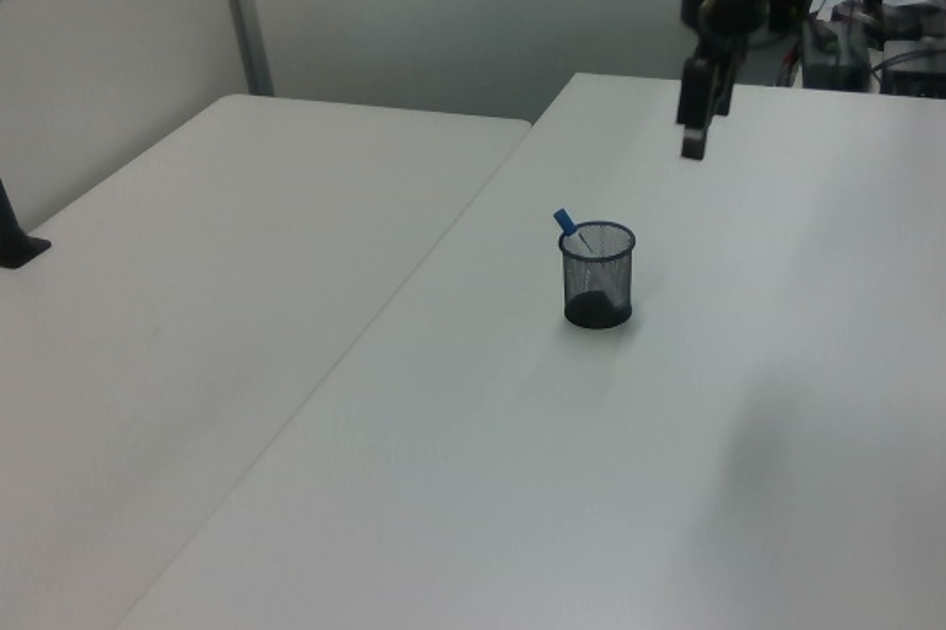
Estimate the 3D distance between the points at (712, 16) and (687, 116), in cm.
8.5
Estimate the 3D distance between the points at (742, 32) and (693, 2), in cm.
5.0
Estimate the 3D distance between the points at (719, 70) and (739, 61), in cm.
5.4
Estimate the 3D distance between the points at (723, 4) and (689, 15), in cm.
3.5
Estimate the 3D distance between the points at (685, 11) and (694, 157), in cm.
12.9
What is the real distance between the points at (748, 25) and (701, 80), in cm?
6.2
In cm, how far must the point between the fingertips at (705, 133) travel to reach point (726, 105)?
4.5
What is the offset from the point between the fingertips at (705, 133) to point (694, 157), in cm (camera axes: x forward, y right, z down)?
-4.3, -1.7, 3.1
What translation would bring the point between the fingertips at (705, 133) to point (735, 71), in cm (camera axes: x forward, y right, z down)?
-1.2, 2.7, -5.7
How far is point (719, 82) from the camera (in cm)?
96.8
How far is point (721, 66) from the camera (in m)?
0.963
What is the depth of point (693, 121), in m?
0.957
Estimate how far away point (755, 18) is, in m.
0.933
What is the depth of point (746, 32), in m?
0.938
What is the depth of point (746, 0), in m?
0.918
